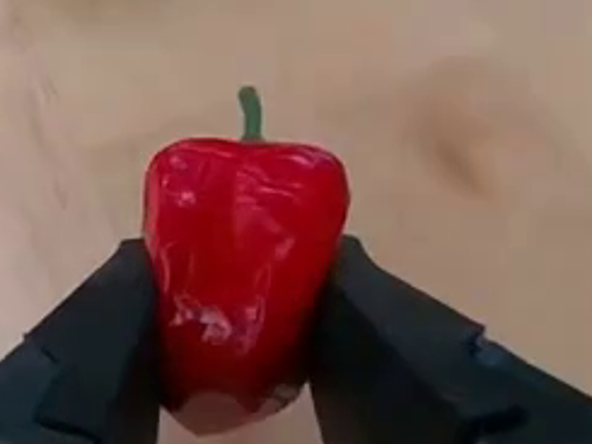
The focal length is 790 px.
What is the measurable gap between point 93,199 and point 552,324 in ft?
0.27

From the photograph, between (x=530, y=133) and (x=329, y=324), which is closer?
(x=329, y=324)

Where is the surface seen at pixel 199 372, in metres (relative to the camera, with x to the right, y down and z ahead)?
(-0.011, 0.017, 0.089)

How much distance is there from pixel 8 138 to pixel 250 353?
7.3cm

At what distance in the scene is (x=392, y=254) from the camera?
143 mm

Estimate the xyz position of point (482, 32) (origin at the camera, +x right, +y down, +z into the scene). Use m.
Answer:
(0.037, -0.039, 0.163)

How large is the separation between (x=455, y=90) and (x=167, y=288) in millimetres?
89

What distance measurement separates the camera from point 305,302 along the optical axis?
3.58 inches

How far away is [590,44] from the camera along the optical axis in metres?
0.17

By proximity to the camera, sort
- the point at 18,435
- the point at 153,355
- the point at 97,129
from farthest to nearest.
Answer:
the point at 97,129 → the point at 153,355 → the point at 18,435

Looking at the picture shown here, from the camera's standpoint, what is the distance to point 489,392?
69 mm

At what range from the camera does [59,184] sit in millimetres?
135

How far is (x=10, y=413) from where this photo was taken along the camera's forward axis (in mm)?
59

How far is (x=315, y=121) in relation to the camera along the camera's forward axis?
149mm

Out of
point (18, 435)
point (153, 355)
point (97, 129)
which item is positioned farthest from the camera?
point (97, 129)

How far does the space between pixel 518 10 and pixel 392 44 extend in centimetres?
2.9

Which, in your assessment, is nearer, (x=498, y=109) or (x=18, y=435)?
(x=18, y=435)

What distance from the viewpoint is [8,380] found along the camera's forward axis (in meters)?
0.07

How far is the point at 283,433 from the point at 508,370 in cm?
6.3

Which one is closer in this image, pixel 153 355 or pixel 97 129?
pixel 153 355

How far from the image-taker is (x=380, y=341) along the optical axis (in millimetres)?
81

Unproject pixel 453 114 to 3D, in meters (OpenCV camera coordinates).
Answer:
(0.029, -0.021, 0.155)

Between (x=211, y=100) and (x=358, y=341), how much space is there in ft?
0.24
